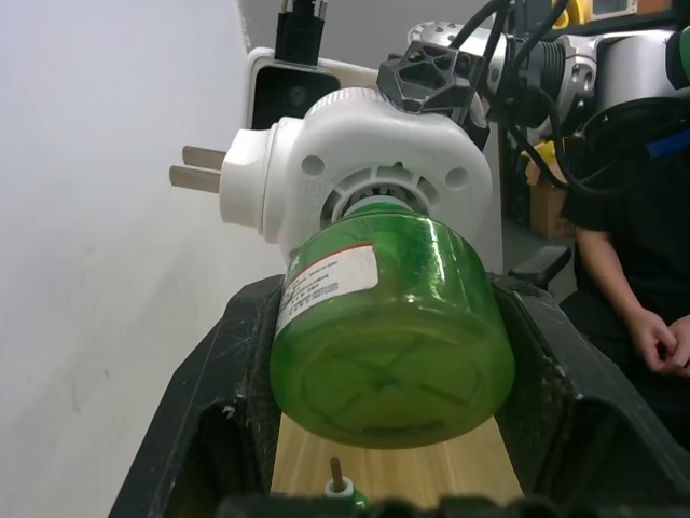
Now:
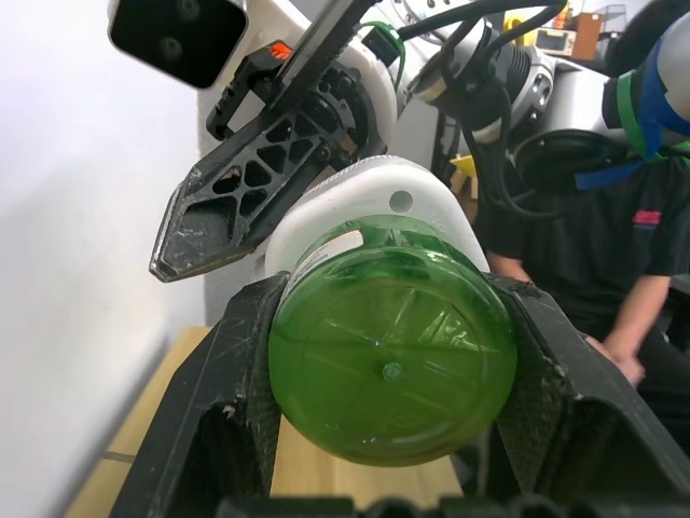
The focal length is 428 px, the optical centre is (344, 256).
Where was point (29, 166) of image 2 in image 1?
[141, 253]
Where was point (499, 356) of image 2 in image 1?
on the gripper
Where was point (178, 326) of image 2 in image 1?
hidden
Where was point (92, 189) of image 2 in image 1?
[189, 260]
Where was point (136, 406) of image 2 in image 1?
hidden
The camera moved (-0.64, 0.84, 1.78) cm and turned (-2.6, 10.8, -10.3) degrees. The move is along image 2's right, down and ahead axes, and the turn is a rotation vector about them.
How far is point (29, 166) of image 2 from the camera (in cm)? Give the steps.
Same point in image 1: (141, 253)
Lens distortion: small
With the camera's turn undone = (141, 253) rotated by (2.6, -10.8, 10.3) degrees = (37, 184)
Shift in y = 184 - 166 = 18 px
Pixels from centre = 184 - 256 = -72 px
Depth = (focal length * move down - pixels from centre * move ahead) / shift = (428 * 0.84 - (-72) * 1.78) / 18 = (359.52 - (-128.16)) / 18 = 487.68 / 18 = 27.1 cm
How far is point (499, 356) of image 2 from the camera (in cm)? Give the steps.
Same point in image 1: it moves with the camera, so can't triangulate
Estimated depth: about 6.9 cm
